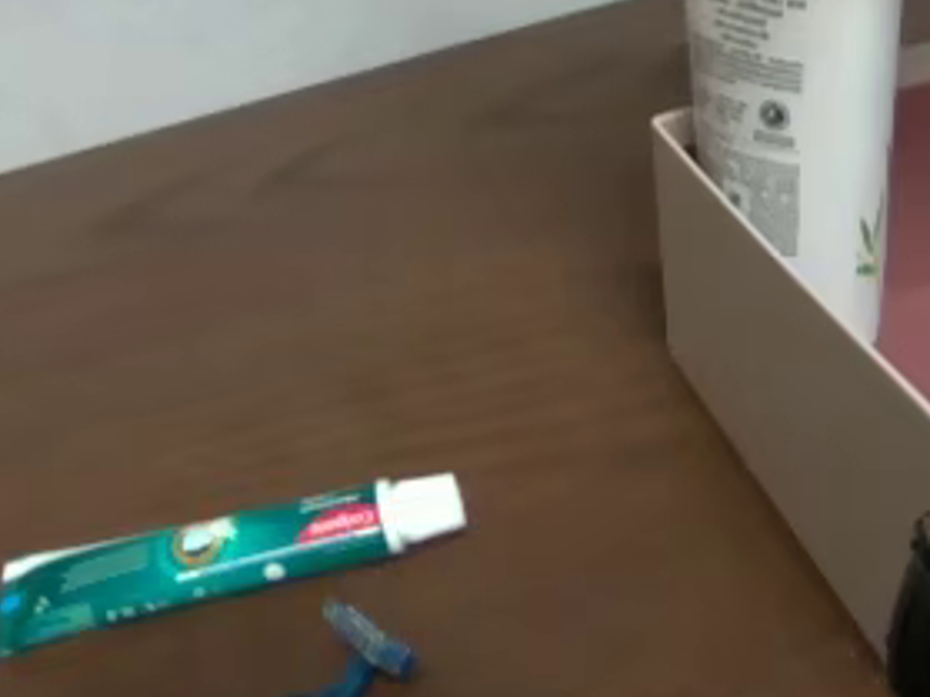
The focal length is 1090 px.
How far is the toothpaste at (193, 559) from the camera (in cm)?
33.0
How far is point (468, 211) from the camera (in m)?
0.47
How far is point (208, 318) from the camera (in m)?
0.45
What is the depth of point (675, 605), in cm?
28.7
